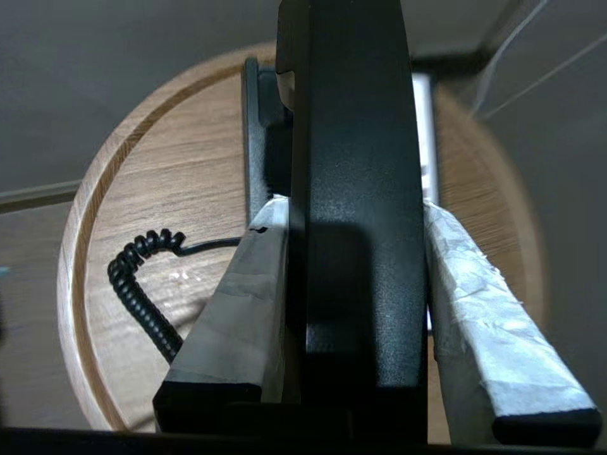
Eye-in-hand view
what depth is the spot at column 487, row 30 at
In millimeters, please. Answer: About 596 millimeters.
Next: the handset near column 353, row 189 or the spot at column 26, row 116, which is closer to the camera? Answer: The handset near column 353, row 189.
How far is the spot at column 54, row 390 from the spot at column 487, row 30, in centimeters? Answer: About 99.5 centimeters.
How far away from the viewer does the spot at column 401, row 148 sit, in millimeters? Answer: About 105 millimeters.
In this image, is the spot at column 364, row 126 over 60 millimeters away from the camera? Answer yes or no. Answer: Yes.
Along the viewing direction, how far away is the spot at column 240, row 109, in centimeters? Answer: About 35.4 centimeters.
